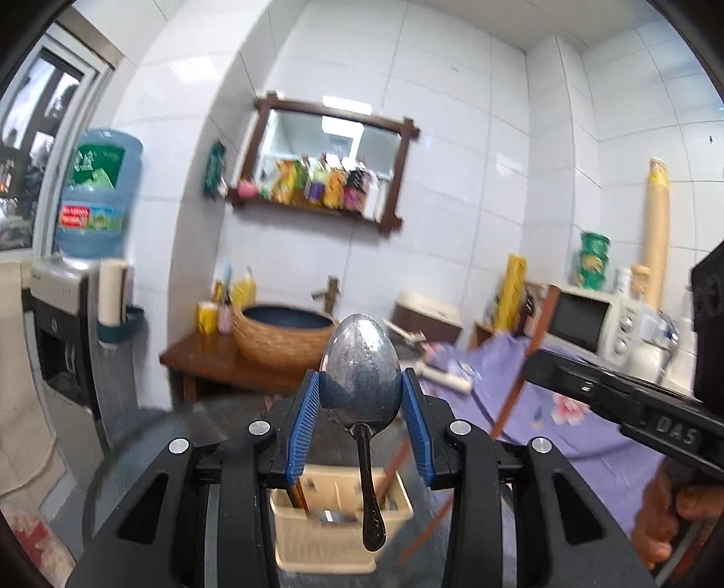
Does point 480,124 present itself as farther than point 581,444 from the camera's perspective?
Yes

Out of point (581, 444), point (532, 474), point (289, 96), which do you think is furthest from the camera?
point (289, 96)

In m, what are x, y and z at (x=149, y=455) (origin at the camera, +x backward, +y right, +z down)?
(-0.330, -0.378, 0.269)

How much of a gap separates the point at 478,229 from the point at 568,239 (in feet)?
1.524

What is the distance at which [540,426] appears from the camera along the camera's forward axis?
672 mm

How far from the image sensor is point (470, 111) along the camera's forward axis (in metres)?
1.138

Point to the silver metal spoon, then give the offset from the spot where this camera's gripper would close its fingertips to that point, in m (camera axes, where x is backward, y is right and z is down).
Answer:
(360, 367), offset (0.017, 0.000, -0.009)

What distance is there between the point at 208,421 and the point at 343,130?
1224 mm

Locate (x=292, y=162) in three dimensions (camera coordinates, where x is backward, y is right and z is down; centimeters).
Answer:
(-101.3, -28.7, -58.4)

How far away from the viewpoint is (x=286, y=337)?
30.81 inches

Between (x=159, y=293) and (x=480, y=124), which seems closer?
(x=159, y=293)

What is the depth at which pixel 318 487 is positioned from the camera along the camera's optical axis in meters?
0.271

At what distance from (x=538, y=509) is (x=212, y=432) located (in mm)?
589

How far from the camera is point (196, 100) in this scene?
0.618 m

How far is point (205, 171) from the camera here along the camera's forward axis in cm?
78.3

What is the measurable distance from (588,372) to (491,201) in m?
1.396

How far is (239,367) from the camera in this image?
0.786m

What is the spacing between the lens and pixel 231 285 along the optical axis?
1.129 m

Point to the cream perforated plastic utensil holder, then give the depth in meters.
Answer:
(344, 520), 0.209 meters
